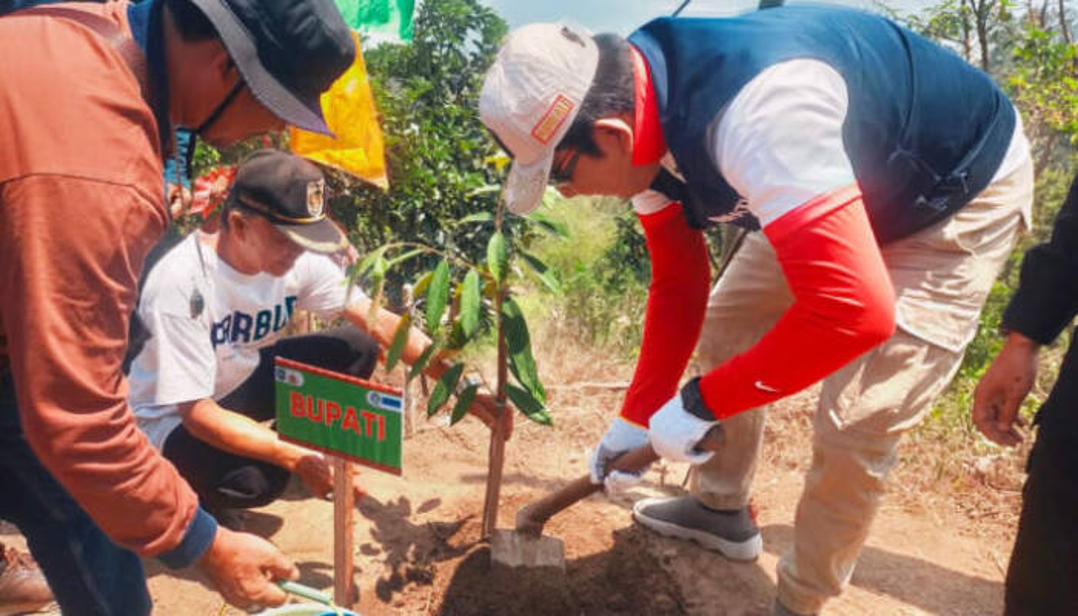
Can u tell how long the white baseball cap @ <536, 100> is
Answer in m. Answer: 0.26m
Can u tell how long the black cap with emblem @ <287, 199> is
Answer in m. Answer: 0.23m
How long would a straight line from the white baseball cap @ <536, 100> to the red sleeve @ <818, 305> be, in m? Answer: 0.45m
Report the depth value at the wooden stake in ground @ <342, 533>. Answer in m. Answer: 1.35m
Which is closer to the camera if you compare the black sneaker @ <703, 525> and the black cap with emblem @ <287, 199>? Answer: the black cap with emblem
